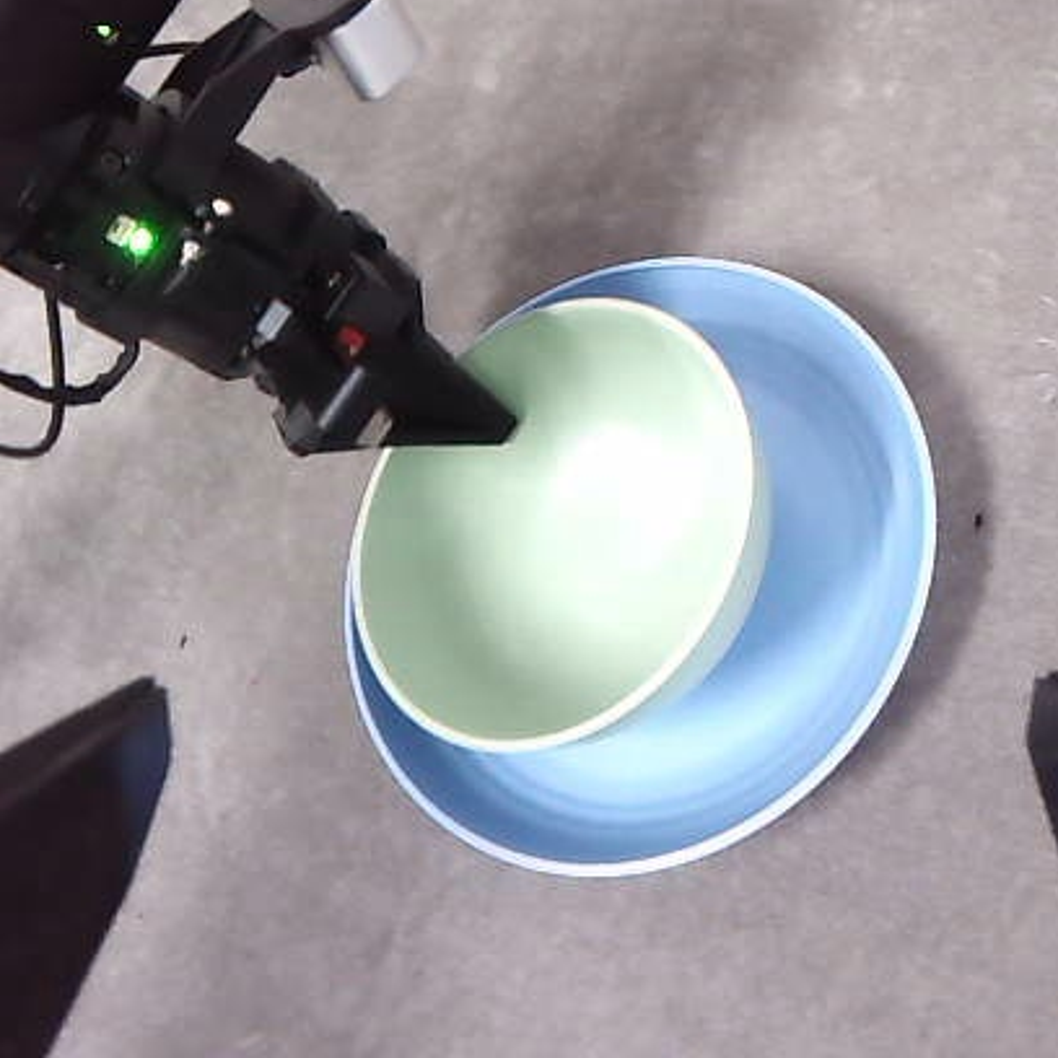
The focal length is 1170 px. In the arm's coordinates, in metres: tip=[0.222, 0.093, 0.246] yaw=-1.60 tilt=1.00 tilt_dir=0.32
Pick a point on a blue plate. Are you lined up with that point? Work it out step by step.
Blue plate: pixel (649, 797)
Going straight down, the gripper lands at: (1015, 966)
Gap right in the image ≈ -0.091 m
Gap up in the image ≈ 0.046 m
Image right, in the arm's axes = (cos(yaw), sin(yaw)) = (cos(-1.60), sin(-1.60)) = (-0.029, -1.000)
Image up, in the arm's axes = (-sin(yaw), cos(yaw)) = (1.000, -0.029)
Move = gap right · image right + gap up · image up = -0.091 · (-0.029, -1.000) + 0.046 · (1.000, -0.029) = (0.049, 0.090) m
Target = tip + move = (0.222, 0.093) + (0.049, 0.090) = (0.271, 0.183) m
Length of the move = √(0.049² + 0.090²) = 0.102 m
Lined up (within 0.02 m)? 0.102 ≥ 0.02, so no
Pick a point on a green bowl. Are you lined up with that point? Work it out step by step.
Green bowl: pixel (553, 579)
Going straight down, the gripper lands at: (1015, 966)
Gap right in the image ≈ -0.118 m
Gap up in the image ≈ 0.117 m
Image right, in the arm's axes = (cos(yaw), sin(yaw)) = (cos(-1.60), sin(-1.60)) = (-0.029, -1.000)
Image up, in the arm's axes = (-sin(yaw), cos(yaw)) = (1.000, -0.029)
Move = gap right · image right + gap up · image up = -0.118 · (-0.029, -1.000) + 0.117 · (1.000, -0.029) = (0.120, 0.115) m
Target = tip + move = (0.222, 0.093) + (0.120, 0.115) = (0.342, 0.208) m
Length of the move = √(0.120² + 0.115²) = 0.166 m
Lined up (within 0.02 m)? 0.166 ≥ 0.02, so no
